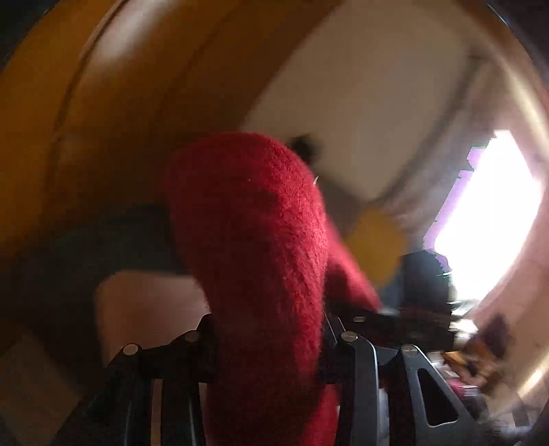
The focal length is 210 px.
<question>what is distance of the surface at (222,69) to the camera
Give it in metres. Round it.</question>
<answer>0.64</answer>
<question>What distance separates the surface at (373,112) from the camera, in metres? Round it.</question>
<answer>1.06</answer>
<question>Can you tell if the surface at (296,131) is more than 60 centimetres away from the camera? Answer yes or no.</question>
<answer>yes</answer>
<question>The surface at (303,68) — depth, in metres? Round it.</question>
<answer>1.03</answer>
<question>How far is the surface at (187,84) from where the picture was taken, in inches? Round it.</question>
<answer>22</answer>
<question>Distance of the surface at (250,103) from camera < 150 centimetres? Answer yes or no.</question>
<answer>yes</answer>
